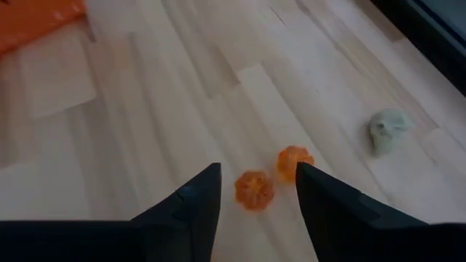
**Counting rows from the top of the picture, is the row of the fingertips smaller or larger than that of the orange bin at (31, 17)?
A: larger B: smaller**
A: larger

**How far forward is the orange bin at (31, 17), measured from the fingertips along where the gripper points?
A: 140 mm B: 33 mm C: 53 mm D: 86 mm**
D: 86 mm

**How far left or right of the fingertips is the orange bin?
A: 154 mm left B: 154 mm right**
A: 154 mm left

